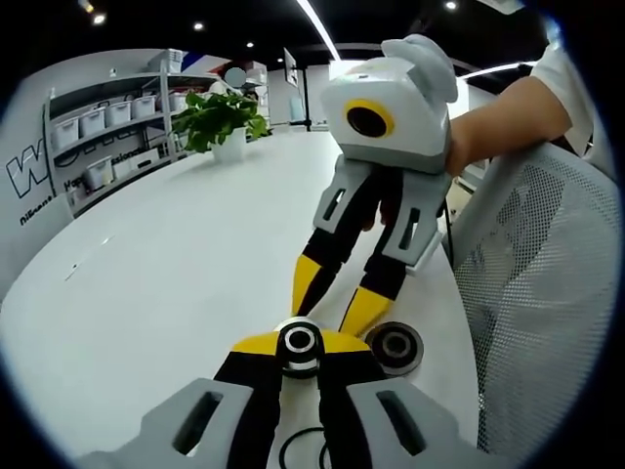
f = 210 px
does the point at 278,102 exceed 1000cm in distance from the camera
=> nope
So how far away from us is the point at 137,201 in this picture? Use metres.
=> 0.469m
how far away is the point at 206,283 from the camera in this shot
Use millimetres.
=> 192mm
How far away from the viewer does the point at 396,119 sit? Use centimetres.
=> 8.6cm
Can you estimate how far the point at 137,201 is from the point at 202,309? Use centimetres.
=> 55.9cm
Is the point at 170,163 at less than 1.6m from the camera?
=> nope
